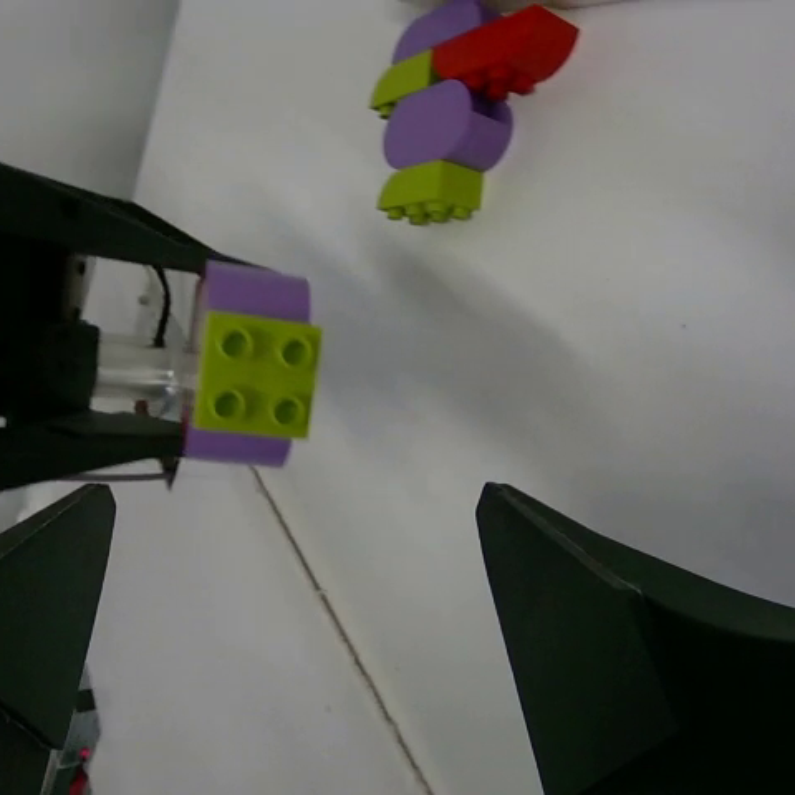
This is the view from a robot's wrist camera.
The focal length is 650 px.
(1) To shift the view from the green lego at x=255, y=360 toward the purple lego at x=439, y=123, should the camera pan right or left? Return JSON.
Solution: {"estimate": "right"}
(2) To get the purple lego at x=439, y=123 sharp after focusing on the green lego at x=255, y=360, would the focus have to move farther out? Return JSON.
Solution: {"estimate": "yes"}
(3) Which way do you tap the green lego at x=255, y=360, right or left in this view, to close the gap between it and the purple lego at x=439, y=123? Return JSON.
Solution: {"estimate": "right"}
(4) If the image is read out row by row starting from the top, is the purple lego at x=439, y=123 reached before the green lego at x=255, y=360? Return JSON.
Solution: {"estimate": "yes"}
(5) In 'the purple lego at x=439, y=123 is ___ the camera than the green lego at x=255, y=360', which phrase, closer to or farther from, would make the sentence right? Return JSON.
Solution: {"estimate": "farther from"}
